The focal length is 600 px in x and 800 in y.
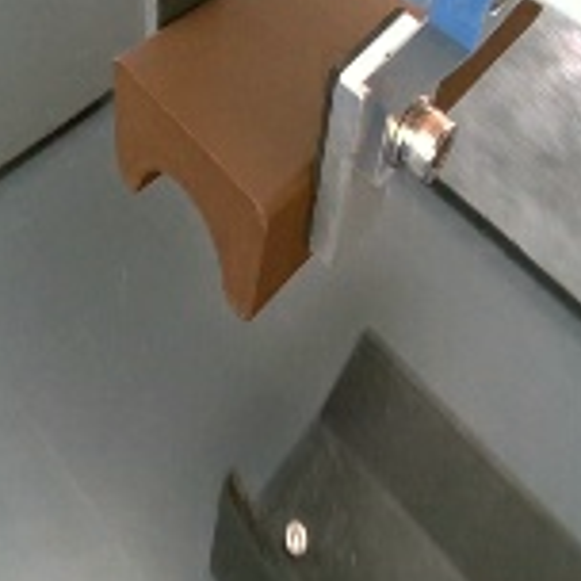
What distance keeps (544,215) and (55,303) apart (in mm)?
278

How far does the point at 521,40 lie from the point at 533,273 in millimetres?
104

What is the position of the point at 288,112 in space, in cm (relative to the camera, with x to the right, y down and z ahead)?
(-0.1, -2.9, 13.1)

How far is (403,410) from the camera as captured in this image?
283 millimetres

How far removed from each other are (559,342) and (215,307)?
193 millimetres

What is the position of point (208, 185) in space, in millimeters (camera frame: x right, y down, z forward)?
(-18, -17, 126)

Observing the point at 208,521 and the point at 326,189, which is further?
the point at 208,521

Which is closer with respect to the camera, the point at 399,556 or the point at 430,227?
the point at 399,556

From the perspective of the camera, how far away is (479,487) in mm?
272

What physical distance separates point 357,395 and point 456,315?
0.089 m

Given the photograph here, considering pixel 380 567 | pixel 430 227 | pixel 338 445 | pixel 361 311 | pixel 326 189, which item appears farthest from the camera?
pixel 430 227

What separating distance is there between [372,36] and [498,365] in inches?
10.07

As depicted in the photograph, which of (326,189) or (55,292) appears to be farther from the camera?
(55,292)

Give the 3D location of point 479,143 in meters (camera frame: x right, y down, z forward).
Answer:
(0.113, -0.067, 0.373)

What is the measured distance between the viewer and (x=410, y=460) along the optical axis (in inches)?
11.15

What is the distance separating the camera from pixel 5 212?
32.7 centimetres

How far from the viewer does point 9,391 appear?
0.923 feet

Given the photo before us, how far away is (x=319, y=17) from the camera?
15.2 cm

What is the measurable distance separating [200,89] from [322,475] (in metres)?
0.187

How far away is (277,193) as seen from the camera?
0.119 metres

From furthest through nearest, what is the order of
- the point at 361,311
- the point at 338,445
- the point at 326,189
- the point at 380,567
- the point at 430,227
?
the point at 430,227, the point at 361,311, the point at 338,445, the point at 380,567, the point at 326,189

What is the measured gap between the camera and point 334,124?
4.37 inches

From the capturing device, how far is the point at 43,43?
0.342 m
